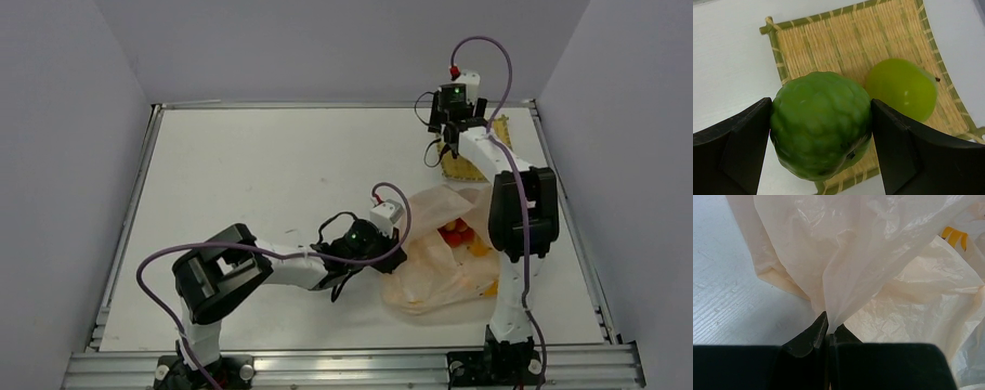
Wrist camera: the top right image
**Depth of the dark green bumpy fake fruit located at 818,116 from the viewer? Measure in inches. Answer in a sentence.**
Measured from the camera, the dark green bumpy fake fruit located at 818,116 is 4.3 inches away.

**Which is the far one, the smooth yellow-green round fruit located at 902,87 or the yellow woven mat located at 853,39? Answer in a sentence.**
Of the smooth yellow-green round fruit located at 902,87 and the yellow woven mat located at 853,39, the one farther from the camera is the yellow woven mat.

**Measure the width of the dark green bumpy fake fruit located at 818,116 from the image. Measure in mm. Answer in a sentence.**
A grasp on the dark green bumpy fake fruit located at 818,116 requires a jaw opening of about 64 millimeters.

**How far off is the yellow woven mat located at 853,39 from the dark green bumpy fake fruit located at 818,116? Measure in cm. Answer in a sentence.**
The distance of the dark green bumpy fake fruit located at 818,116 from the yellow woven mat located at 853,39 is about 17.1 centimeters.

